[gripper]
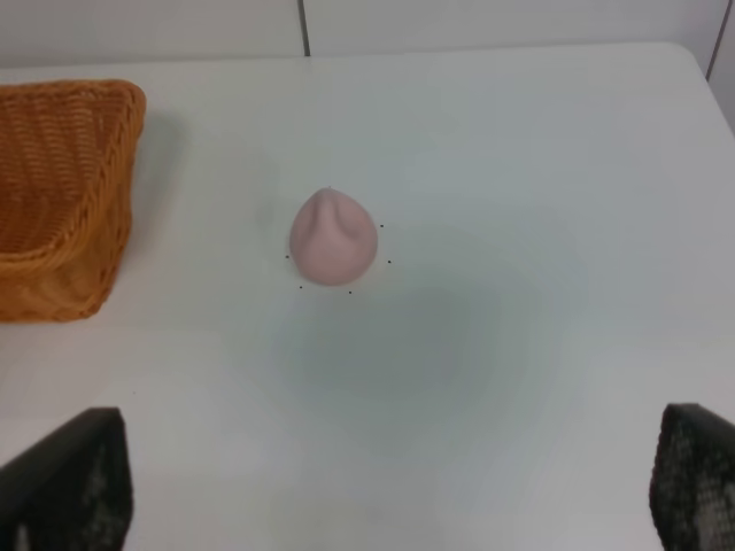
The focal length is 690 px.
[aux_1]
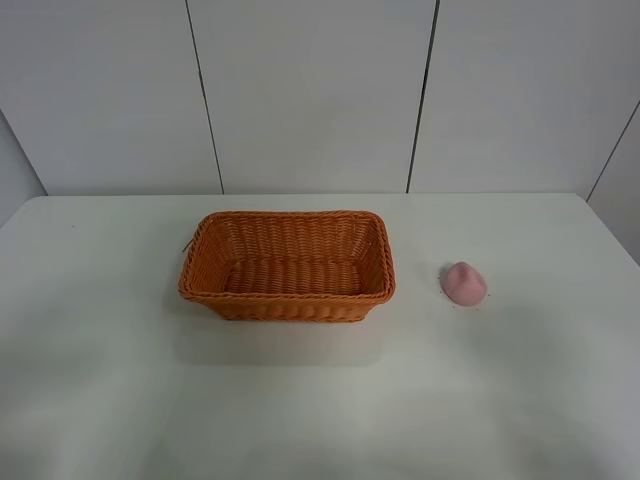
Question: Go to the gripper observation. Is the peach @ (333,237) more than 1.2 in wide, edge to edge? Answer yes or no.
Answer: Yes.

